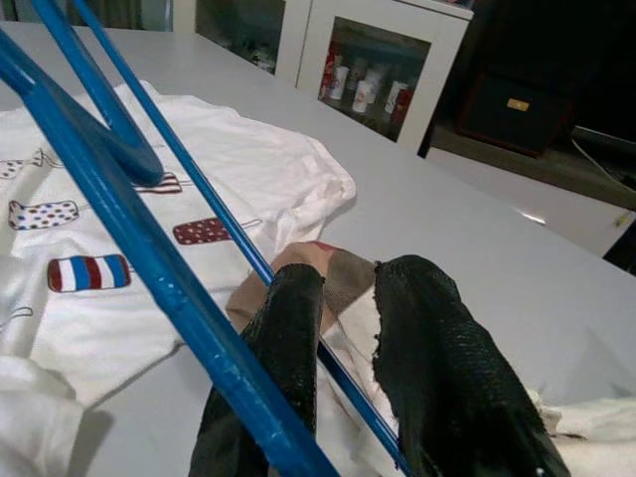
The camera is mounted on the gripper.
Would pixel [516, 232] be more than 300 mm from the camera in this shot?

Yes.

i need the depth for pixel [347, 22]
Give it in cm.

101

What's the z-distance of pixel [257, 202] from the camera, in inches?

16

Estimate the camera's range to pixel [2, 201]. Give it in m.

0.32

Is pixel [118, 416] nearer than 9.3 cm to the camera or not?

No.

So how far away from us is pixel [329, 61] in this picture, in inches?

43

